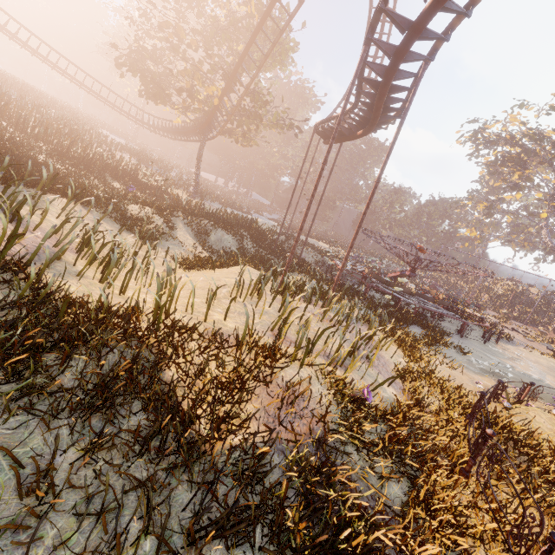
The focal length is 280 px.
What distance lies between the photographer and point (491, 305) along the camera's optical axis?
3894 cm

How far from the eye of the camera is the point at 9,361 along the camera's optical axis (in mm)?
3156

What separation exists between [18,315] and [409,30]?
36.6ft

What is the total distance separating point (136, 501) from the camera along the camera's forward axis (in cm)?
282

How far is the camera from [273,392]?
4.59 m

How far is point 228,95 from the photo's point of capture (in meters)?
22.9

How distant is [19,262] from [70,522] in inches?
192

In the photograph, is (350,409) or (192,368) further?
(350,409)

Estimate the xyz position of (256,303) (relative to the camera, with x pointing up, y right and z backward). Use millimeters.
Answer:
(-793, -637, -8320)

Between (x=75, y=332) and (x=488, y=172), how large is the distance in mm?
48883

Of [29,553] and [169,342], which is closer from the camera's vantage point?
[29,553]

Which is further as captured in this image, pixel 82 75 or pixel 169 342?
pixel 82 75

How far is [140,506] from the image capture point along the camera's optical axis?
2.72 metres

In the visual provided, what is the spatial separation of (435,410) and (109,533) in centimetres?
750

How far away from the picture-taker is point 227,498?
3008 mm

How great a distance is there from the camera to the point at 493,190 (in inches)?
2478

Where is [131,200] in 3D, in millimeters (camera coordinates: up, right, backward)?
(3690, -7026, -13344)

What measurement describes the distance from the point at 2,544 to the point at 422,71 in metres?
13.6

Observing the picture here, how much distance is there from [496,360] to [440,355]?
16.3 ft

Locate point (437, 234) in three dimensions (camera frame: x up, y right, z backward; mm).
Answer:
(10606, 39531, -68562)

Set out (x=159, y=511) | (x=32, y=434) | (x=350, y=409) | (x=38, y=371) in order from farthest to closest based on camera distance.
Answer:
(x=350, y=409), (x=38, y=371), (x=32, y=434), (x=159, y=511)

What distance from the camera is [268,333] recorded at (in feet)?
23.5

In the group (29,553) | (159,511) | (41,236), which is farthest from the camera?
(41,236)
